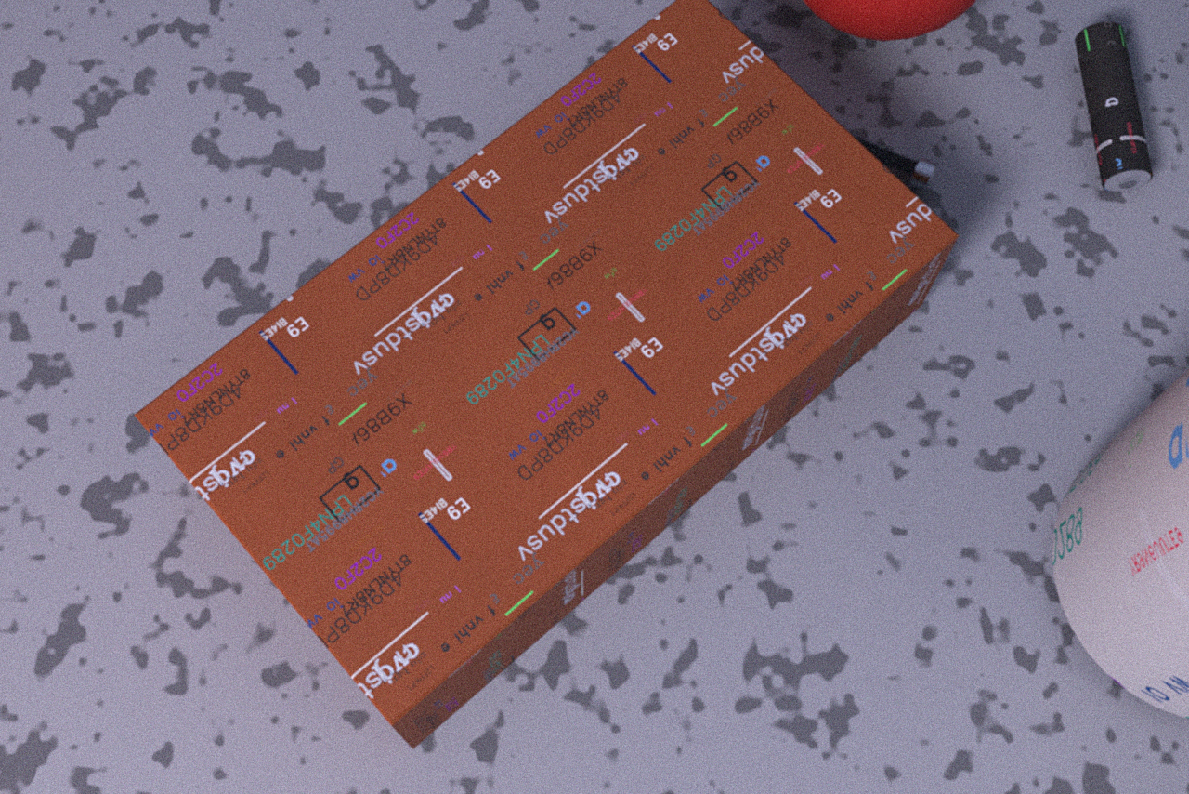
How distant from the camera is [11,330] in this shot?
42.5 cm

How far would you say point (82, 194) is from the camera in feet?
1.442

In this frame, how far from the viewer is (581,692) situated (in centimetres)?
39.1

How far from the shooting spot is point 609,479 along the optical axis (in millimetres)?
362

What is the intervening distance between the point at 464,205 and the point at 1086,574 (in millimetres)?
183

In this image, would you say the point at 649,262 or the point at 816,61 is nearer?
the point at 649,262

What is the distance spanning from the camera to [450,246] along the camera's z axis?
382 millimetres

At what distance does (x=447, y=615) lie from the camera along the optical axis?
0.350 m

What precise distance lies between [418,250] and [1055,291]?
18.5cm

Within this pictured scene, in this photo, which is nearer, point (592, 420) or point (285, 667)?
point (592, 420)

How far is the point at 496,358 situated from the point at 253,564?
0.092m

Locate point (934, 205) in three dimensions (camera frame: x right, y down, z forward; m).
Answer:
(0.100, -0.057, 0.440)

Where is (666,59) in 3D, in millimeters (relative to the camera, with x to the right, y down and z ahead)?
(19, -91, 401)

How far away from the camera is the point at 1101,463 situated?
0.375 meters

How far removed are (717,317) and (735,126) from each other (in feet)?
0.180

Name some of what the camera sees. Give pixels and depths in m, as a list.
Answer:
- battery (1113, 107): 0.436 m

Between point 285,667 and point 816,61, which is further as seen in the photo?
point 816,61

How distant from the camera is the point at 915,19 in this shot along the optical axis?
425 mm
